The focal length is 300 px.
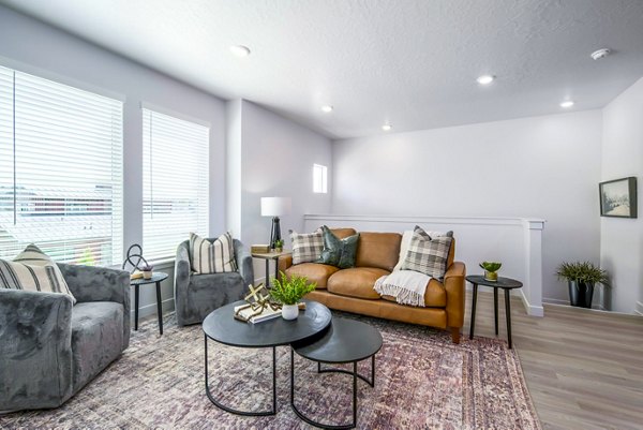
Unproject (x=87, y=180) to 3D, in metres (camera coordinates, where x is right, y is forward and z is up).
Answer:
(-2.16, 2.76, 0.32)

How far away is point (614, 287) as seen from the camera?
3.86m

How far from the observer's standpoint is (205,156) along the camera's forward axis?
3.93 metres

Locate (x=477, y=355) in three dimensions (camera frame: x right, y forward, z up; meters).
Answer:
(1.26, 2.42, -1.13)

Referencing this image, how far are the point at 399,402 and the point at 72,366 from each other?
1974mm

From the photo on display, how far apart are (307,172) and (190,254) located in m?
2.84

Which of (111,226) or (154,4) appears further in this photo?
(111,226)

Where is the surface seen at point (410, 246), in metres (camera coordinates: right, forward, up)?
(0.94, 3.13, -0.33)

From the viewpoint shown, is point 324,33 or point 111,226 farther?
point 111,226

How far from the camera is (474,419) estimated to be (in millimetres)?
1674

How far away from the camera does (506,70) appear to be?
309cm

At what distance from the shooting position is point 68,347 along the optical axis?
1754 millimetres

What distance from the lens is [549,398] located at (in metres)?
1.88

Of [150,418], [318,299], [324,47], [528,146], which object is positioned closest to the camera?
[150,418]

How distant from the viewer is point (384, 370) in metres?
2.17

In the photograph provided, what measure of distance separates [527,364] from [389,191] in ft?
13.1

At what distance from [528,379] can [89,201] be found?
3.89m

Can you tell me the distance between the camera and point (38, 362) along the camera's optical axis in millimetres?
1688

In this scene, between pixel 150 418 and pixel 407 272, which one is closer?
pixel 150 418

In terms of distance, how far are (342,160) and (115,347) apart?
5069 mm

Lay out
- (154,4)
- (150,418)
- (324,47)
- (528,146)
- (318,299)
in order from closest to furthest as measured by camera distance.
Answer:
1. (150,418)
2. (154,4)
3. (324,47)
4. (318,299)
5. (528,146)

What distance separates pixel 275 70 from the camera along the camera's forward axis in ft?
10.4

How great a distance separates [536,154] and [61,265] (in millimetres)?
6101
